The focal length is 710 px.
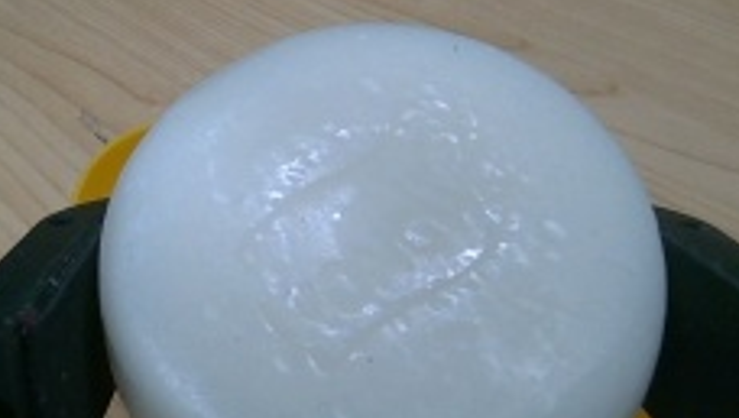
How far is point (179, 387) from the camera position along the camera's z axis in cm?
6.9

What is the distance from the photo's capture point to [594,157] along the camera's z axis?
0.08 metres

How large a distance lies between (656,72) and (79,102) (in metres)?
0.19

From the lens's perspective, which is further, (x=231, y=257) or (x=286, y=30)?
(x=286, y=30)

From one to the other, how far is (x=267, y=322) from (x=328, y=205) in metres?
0.01

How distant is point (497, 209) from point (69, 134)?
7.23 inches

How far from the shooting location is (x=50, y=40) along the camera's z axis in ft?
0.80

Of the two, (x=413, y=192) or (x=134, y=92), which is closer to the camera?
(x=413, y=192)

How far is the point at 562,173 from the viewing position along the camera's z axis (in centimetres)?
8.2

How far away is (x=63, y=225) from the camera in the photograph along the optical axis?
87 mm

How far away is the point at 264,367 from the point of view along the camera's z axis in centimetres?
6.9

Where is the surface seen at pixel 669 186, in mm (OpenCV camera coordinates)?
(88, -7, 216)

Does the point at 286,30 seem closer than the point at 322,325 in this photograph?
No

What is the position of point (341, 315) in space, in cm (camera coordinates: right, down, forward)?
(-0.3, 1.1, 7.2)

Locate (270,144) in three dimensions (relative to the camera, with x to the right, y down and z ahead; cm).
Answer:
(-1.1, -0.7, 7.9)

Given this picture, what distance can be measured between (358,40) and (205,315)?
0.128ft

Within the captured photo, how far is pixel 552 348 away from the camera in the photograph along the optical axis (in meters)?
0.07

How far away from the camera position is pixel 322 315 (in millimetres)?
72

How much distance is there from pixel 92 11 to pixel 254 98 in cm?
20.1

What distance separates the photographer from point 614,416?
0.243ft
